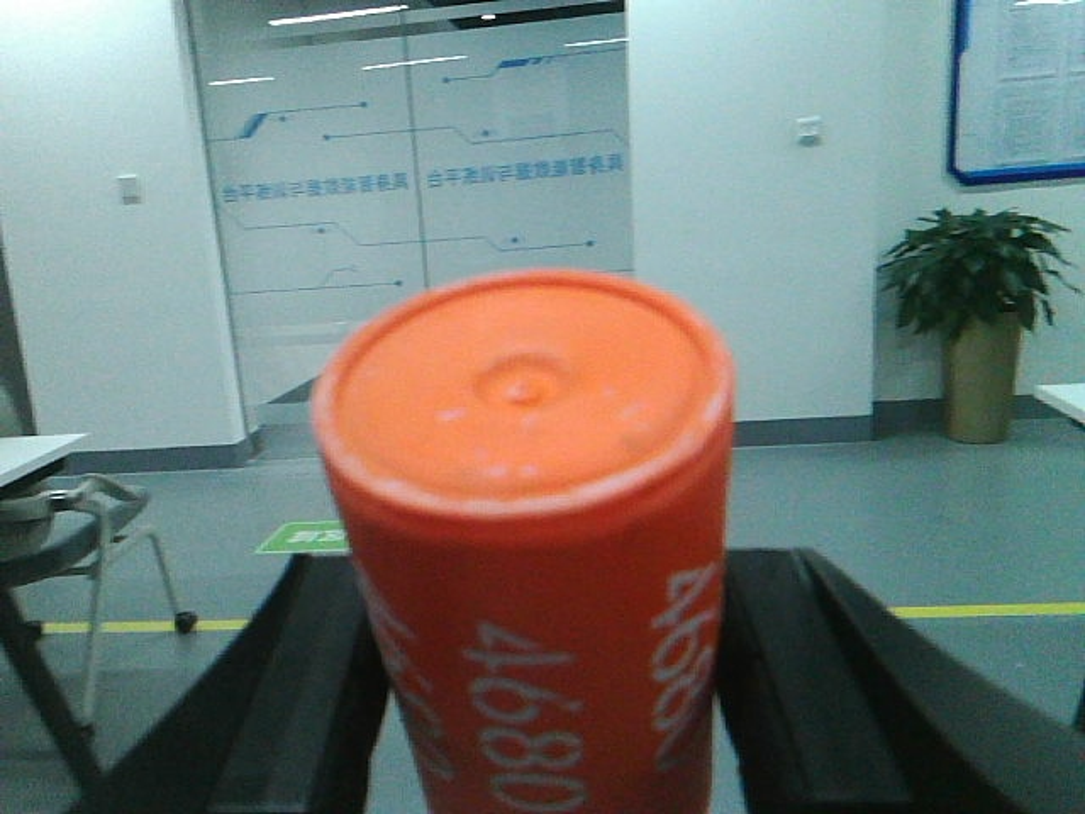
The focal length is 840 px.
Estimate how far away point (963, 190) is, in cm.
328.6
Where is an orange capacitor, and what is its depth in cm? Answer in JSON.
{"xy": [528, 511], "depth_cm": 7.5}
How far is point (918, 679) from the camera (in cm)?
7.9
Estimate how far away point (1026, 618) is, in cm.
196.3
